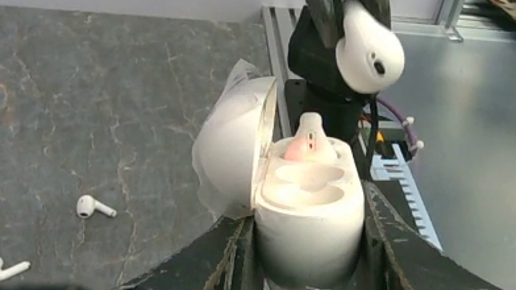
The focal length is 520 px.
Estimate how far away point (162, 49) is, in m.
0.651
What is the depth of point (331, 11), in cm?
11.4
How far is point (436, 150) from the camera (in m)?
0.576
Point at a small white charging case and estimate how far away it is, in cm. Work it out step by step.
Location: (306, 204)
Edge pixels: (216, 104), (353, 264)
Size in pixels = sqrt((353 - 216)**2 + (264 - 104)**2) = 211 px
True size ~ 4.6 cm
Depth = focal length * true size / size in pixels = 520 * 4.6 / 211 = 11.3 cm
